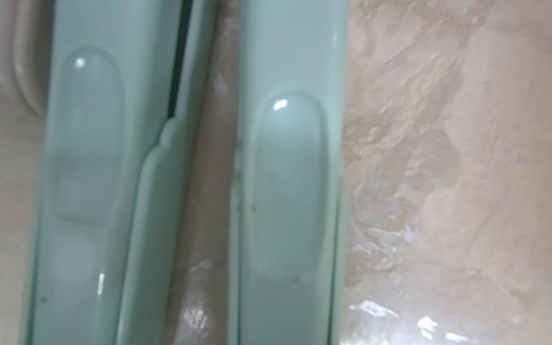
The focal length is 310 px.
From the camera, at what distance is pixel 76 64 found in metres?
0.066

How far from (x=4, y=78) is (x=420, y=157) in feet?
0.360

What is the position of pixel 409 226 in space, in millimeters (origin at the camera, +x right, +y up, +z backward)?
(43, -17, -97)

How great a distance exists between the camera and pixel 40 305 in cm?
7.3

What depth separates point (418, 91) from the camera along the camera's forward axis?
94 mm

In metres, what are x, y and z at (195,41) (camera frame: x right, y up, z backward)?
(-0.021, 0.033, -0.085)

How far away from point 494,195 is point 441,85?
0.037m

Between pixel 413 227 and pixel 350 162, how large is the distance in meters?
0.028

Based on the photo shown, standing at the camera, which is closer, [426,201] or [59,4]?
[59,4]

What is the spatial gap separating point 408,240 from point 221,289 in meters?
0.063

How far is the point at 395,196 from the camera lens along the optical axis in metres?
0.096

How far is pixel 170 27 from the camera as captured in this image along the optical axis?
73 mm

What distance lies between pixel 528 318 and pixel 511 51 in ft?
0.264

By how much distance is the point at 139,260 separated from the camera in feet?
0.242

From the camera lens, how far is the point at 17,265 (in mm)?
104

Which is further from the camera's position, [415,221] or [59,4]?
[415,221]

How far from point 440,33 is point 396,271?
0.231 feet

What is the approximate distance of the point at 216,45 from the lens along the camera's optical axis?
0.096 metres

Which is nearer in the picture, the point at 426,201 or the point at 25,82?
the point at 25,82

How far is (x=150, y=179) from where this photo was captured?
72 millimetres

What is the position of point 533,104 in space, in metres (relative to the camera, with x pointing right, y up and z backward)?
(0.079, 0.019, -0.092)
